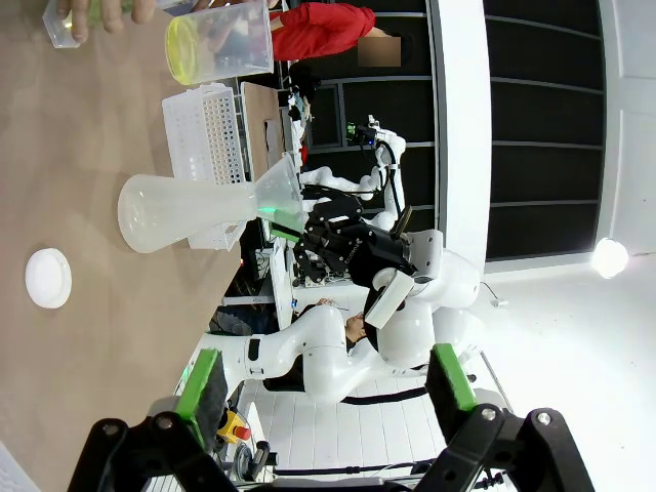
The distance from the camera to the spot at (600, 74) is 147.2 inches.
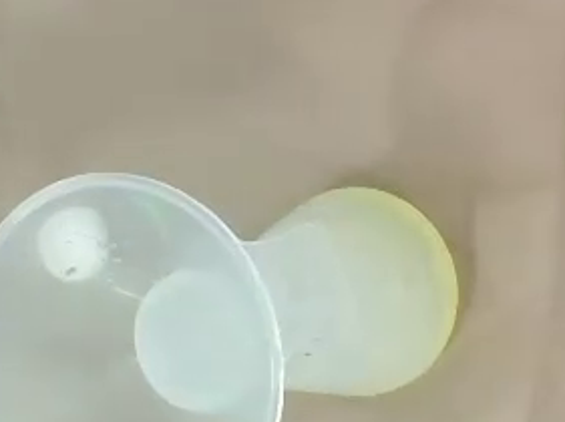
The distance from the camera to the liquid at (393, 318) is 12.2 inches.
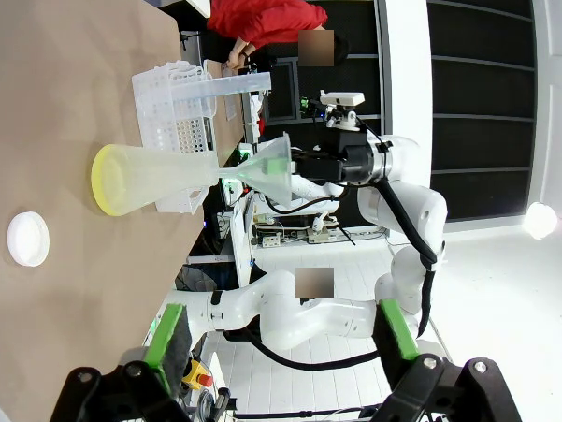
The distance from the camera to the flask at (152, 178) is 16.6 inches.
